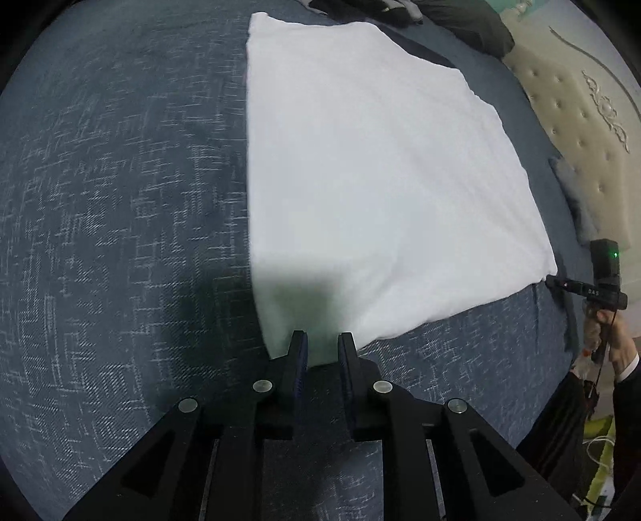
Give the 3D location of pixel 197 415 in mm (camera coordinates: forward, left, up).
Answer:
(63, 41, -46)

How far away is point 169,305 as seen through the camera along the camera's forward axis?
11.4cm

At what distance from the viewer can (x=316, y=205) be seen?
16.8 cm

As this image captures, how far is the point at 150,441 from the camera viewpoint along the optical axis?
0.048m

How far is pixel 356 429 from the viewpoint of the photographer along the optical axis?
0.067 metres

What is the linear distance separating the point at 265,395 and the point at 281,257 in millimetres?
92

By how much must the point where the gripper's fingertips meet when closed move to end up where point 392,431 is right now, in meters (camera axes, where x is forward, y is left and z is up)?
(-0.071, -0.021, -0.012)

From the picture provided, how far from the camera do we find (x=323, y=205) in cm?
17.0

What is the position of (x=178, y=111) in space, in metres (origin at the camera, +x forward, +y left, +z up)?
(0.138, 0.114, 0.129)

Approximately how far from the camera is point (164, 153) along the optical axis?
0.129 metres

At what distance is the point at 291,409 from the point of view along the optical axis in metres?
0.073

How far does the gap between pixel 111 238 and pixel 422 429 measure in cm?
17.9

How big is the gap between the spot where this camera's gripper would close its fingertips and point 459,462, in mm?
95

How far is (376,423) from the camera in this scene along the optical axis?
6.8cm

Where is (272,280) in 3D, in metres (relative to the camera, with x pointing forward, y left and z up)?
(0.146, 0.030, -0.004)

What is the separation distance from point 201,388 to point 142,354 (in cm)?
3.8

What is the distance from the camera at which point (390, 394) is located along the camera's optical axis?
76 millimetres

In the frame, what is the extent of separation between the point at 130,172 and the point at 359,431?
191 millimetres

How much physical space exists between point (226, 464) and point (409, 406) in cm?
5.9

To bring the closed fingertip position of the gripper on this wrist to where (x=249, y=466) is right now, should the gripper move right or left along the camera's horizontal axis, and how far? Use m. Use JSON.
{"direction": "left", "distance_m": 0.018}
